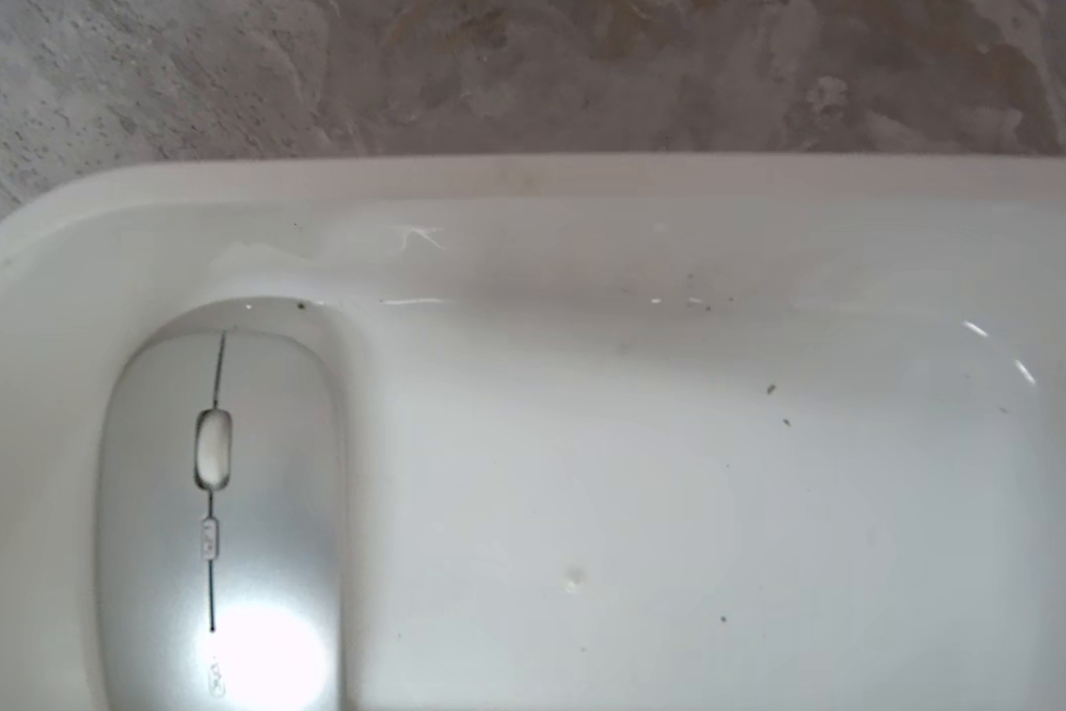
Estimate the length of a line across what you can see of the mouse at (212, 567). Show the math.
Actual span ≈ 5.5 cm
Endpoints: (95, 566), (341, 569)
Span in pixels = √((341 − 95)² + (569 − 566)²) = 246 px
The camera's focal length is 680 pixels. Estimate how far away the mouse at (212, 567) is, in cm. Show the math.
Depth = focal length × actual span ÷ span in pixels = 680 × 5.5 ÷ 246 = 15.2 cm
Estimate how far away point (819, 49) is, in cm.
15.7
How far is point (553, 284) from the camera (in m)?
0.157
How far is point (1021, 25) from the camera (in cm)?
15.4
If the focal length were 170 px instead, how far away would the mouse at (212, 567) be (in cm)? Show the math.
Depth = focal length × actual span ÷ span in pixels = 170 × 5.5 ÷ 246 = 3.8 cm
